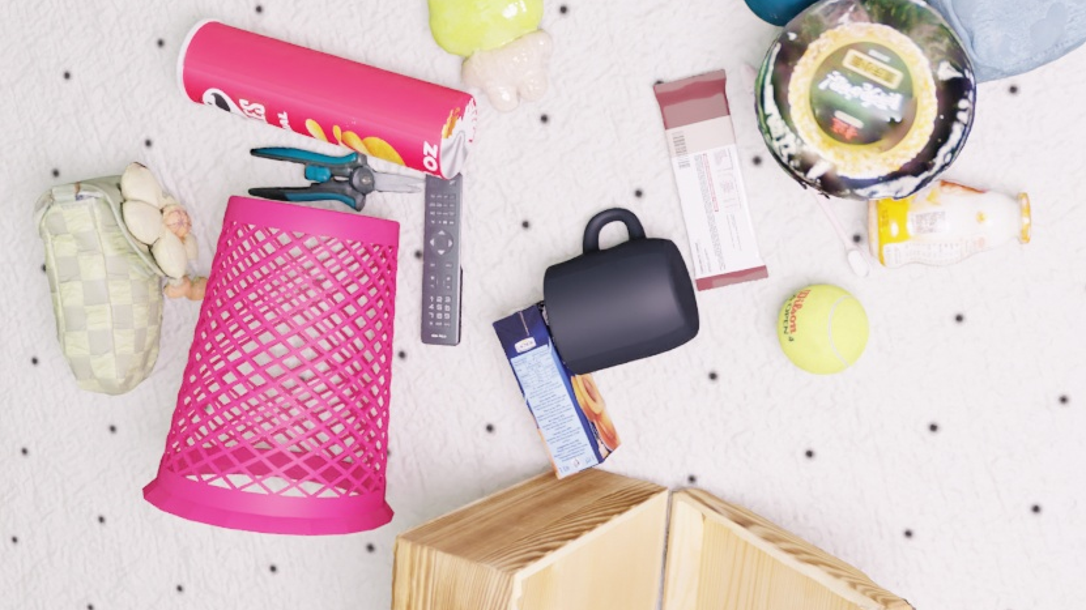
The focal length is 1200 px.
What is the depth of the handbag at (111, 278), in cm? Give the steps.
Edges: (85, 179), (133, 389)
Actual size across the view ≈ 17.3 cm
Size in pixels = √((133 − 85)² + (389 − 179)²) = 215 px
Distance = focal length × actual size / size in pixels = 1200 × 17.3 / 215 = 96.6 cm
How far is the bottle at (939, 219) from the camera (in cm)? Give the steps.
Edges: (868, 243), (1029, 199)
Actual size across the view ≈ 11.6 cm
Size in pixels = √((1029 − 868)² + (243 − 199)²) = 167 px
Distance = focal length × actual size / size in pixels = 1200 × 11.6 / 167 = 83.4 cm
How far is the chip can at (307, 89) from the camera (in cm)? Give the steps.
Edges: (178, 56), (472, 140)
Actual size across the view ≈ 23.5 cm
Size in pixels = √((472 − 178)² + (140 − 56)²) = 306 px
Distance = focal length × actual size / size in pixels = 1200 × 23.5 / 306 = 92.2 cm
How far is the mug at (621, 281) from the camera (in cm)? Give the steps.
Edges: (595, 214), (640, 359)
Actual size across the view ≈ 11.3 cm
Size in pixels = √((640 − 595)² + (359 − 214)²) = 152 px
Distance = focal length × actual size / size in pixels = 1200 × 11.3 / 152 = 89.2 cm
